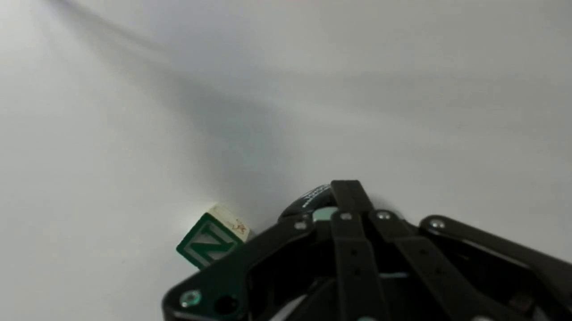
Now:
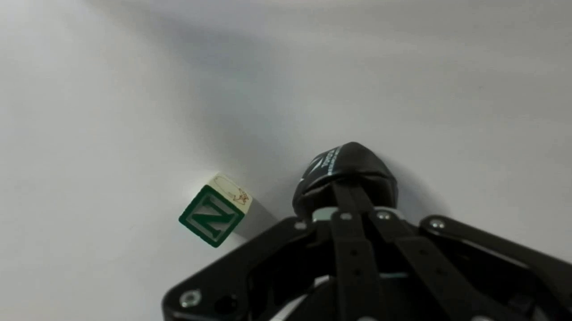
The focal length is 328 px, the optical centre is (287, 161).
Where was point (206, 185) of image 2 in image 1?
[206, 213]
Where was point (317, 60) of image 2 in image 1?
[312, 97]
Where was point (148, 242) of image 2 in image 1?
[138, 278]
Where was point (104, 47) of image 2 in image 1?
[111, 82]
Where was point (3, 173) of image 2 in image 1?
out of view
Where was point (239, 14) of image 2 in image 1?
[241, 56]
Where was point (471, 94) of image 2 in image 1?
[453, 130]
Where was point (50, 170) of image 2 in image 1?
[42, 202]
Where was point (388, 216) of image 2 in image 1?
on the gripper
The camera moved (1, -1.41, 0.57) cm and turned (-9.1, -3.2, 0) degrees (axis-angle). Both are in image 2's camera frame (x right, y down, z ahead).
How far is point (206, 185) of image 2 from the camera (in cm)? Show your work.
Same point in image 1: (206, 213)
Lens distortion: small
With the camera's turn undone = (206, 213) rotated by (9.1, 3.2, 0) degrees = (226, 160)
Parallax in y = 160 - 185 = -25 px
Pixels from centre = 160 - 161 = -1 px
Depth = (focal length × move down - pixels from centre × move ahead) / parallax = (328 × (-1.41) - (-1) × 0.57) / (-25) = (-462.48 - (-0.57)) / (-25) = -461.91 / (-25) = 18.5 cm
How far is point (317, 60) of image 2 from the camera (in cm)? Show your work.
Same point in image 1: (312, 97)
Lens distortion: small
With the camera's turn undone = (312, 97) rotated by (9.1, 3.2, 0) degrees = (332, 40)
Parallax in y = 40 - 60 = -20 px
Pixels from centre = 40 - 161 = -121 px
Depth = (focal length × move down - pixels from centre × move ahead) / parallax = (328 × (-1.41) - (-121) × 0.57) / (-20) = (-462.48 - (-68.97)) / (-20) = -393.51 / (-20) = 19.7 cm
